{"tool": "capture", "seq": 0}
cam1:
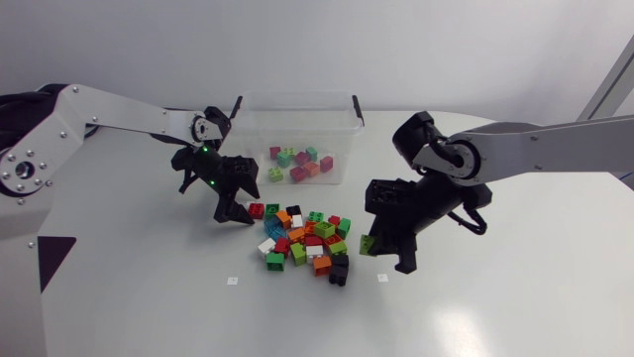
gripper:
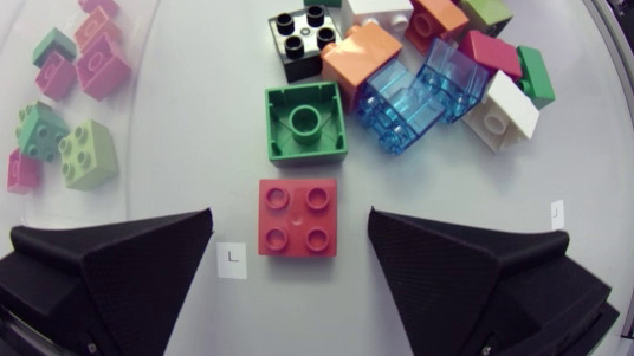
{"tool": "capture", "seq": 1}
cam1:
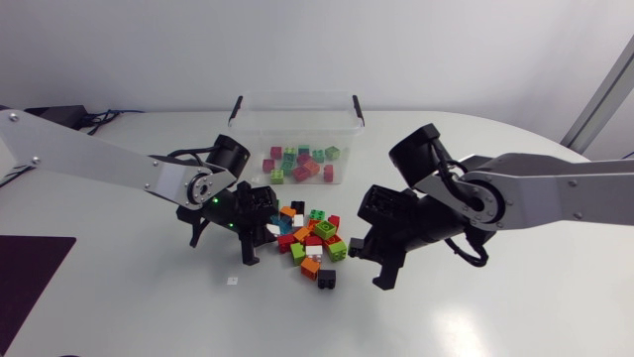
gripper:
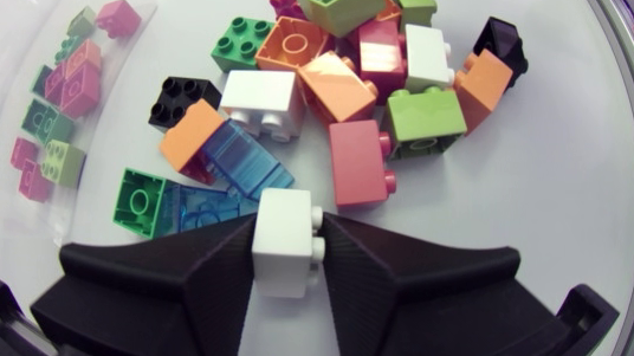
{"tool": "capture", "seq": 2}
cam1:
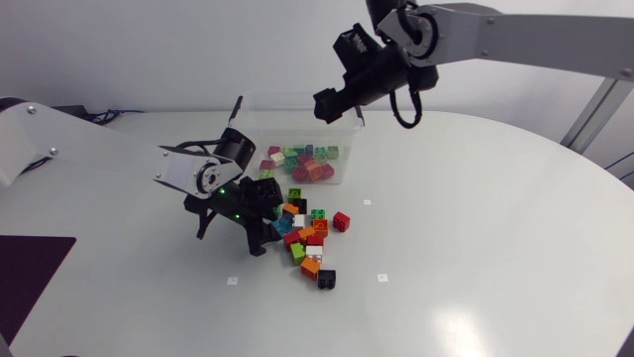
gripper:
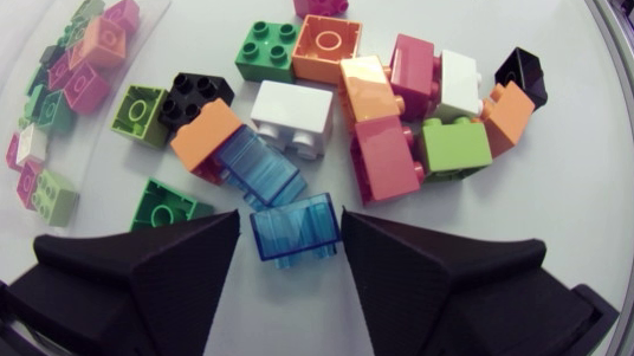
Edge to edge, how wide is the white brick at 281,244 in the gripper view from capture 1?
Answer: 0.8 inches
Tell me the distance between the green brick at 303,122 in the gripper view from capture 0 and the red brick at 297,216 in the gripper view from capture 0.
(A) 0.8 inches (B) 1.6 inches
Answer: (B) 1.6 inches
